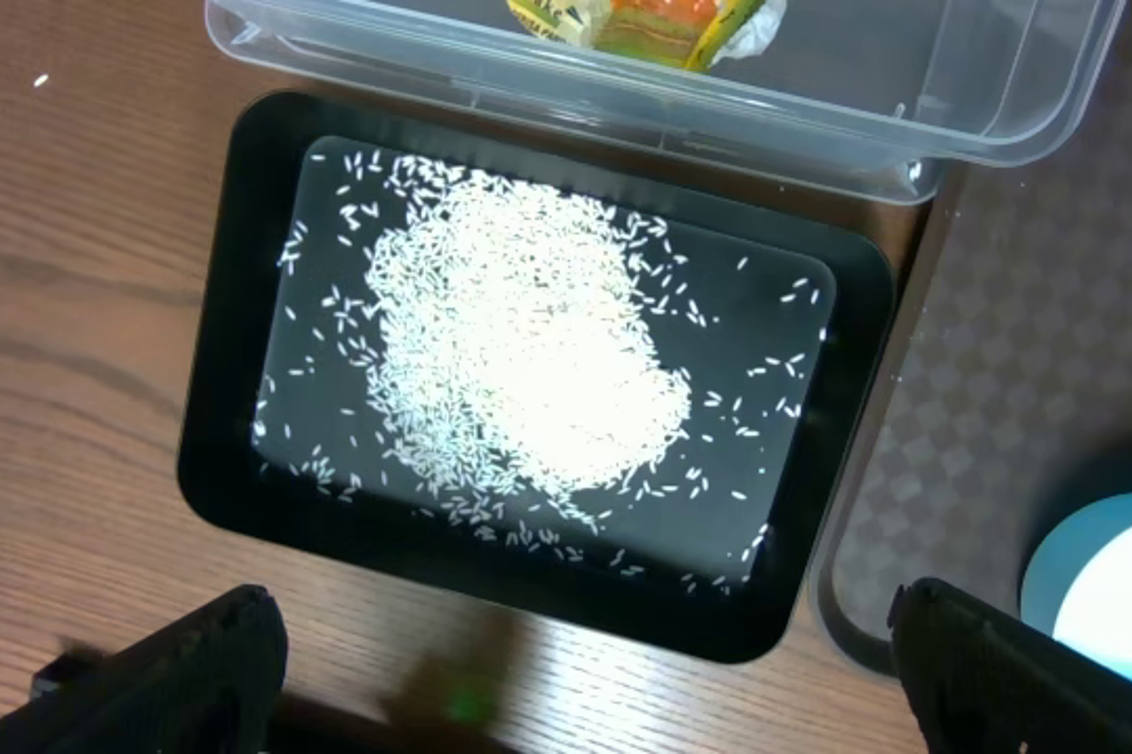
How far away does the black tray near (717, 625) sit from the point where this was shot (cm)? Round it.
Approx. 31 centimeters.

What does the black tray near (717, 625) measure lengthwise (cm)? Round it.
Approx. 28 centimeters.

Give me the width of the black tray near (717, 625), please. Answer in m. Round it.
Approx. 0.20 meters.

